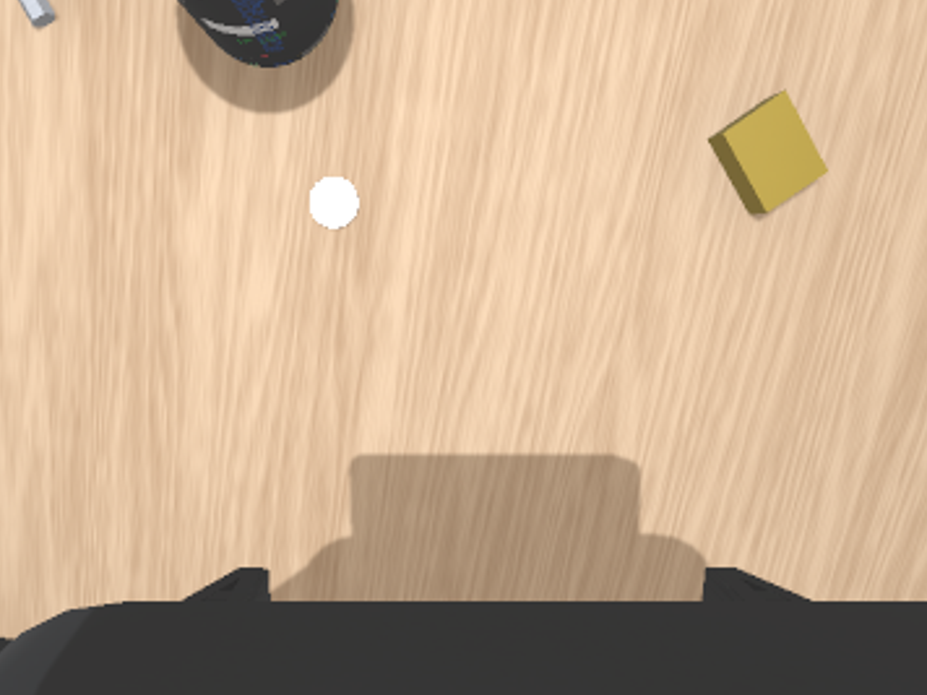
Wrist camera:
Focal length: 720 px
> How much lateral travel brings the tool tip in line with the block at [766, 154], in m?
0.115 m to the right
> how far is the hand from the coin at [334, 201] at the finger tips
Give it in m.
approx. 0.191 m
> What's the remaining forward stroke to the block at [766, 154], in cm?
approx. 15.7 cm
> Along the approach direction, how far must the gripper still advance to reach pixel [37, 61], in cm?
approx. 16.8 cm
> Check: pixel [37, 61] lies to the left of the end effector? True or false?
true
